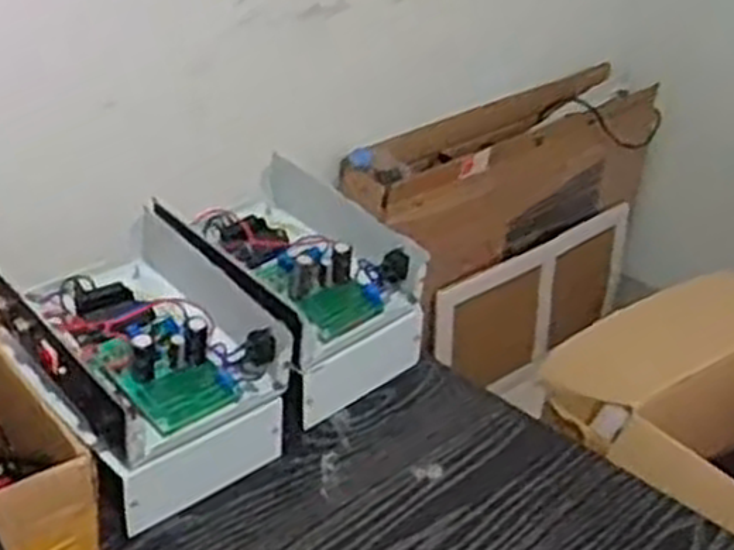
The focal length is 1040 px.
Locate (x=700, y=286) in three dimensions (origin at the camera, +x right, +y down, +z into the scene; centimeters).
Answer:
(42.0, 1.5, 131.8)

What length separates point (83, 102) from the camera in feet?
4.37

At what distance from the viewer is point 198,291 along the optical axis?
85.0 cm

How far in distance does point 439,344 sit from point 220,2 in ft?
2.59

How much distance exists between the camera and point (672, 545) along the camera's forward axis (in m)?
0.79

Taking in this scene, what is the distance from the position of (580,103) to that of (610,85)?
111 mm

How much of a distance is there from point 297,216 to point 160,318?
203 millimetres

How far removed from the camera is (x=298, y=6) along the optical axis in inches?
69.36

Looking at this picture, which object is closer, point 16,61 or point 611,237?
point 16,61

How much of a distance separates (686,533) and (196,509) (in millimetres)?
373

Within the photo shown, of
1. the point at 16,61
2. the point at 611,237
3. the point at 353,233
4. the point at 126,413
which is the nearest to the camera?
the point at 126,413

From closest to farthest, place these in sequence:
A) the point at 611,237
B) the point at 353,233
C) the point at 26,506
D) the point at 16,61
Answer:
the point at 26,506 → the point at 353,233 → the point at 16,61 → the point at 611,237

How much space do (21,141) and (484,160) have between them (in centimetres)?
87.9

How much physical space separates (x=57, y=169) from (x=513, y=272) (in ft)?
3.22

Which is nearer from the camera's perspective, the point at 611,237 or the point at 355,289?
the point at 355,289

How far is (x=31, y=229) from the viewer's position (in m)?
1.35

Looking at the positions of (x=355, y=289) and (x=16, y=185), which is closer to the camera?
(x=355, y=289)

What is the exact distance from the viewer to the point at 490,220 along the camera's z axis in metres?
1.95

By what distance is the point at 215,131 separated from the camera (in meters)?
1.38

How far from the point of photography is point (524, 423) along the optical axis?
89.8 centimetres

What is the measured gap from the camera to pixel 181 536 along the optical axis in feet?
2.47

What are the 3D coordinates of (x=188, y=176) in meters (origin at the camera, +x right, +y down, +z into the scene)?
(-0.237, -0.130, 1.371)

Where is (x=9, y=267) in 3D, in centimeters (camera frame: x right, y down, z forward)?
(-47.0, -1.0, 135.5)
